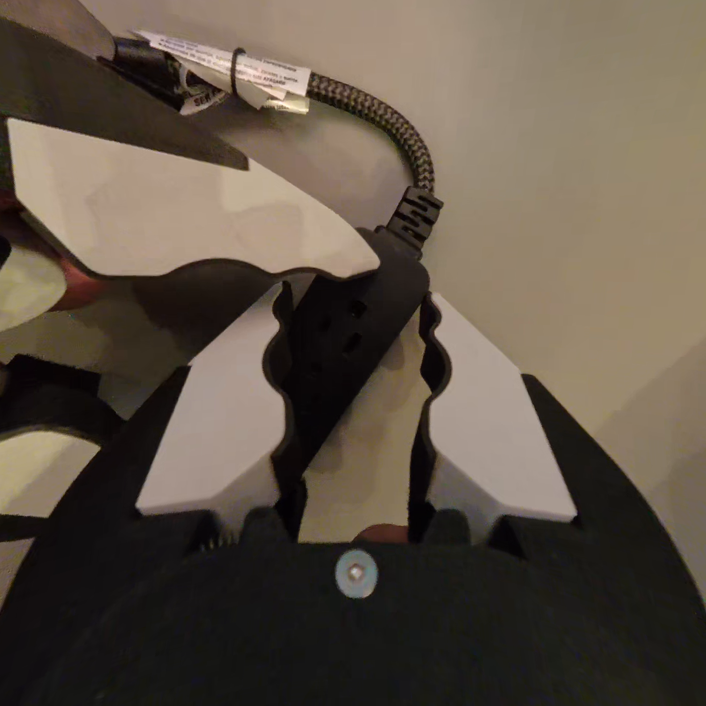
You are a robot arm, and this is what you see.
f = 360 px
Query: How far into the scene is pixel [582, 403], counting from the camera in mm?
Result: 159mm
Query: Which object has the greater depth, the table located at [575, 84] or pixel [235, 386]?
Result: the table located at [575, 84]
Query: which one closer to camera, pixel [46, 604] or pixel [132, 348]?
Result: pixel [46, 604]
